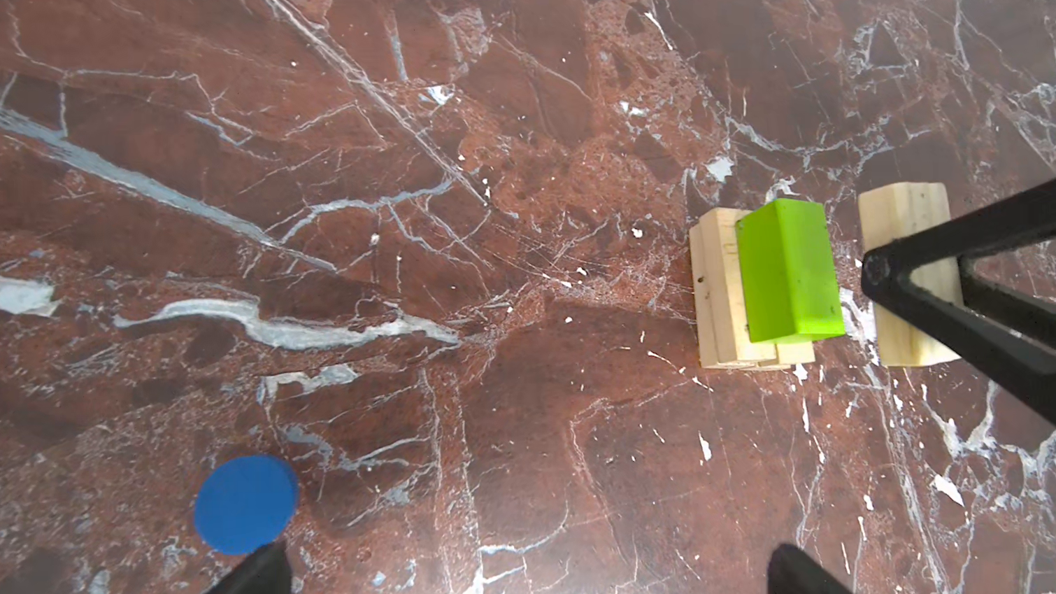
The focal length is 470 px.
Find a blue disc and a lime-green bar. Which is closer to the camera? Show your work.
Blue disc: pixel (250, 490), depth ≈ 16.5 cm
Lime-green bar: pixel (790, 286), depth ≈ 21.3 cm
Comparison: 16.5 < 21.3
Closer: blue disc
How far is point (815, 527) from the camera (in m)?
0.26
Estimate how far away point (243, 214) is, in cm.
19.6
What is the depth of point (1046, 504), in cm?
33.4
